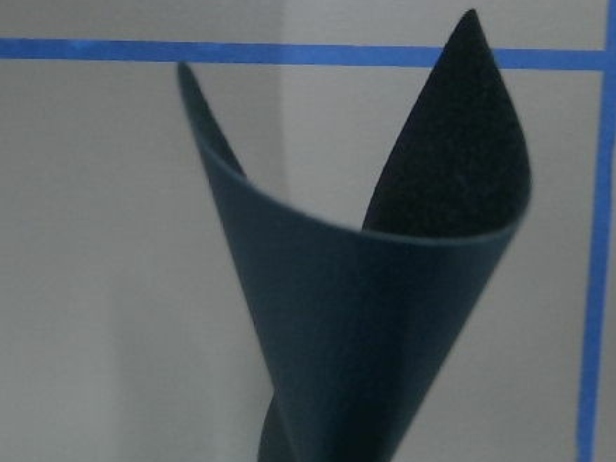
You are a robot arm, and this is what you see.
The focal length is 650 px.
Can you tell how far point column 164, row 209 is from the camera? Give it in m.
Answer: Looks like 0.328m.
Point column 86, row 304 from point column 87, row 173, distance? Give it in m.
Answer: 0.068m
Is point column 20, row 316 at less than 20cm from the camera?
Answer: no
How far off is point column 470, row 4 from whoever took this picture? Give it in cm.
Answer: Roughly 32.2cm from the viewpoint.
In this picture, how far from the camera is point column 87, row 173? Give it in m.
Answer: The camera is 0.322m from point column 87, row 173.
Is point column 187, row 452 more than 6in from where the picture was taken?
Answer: yes
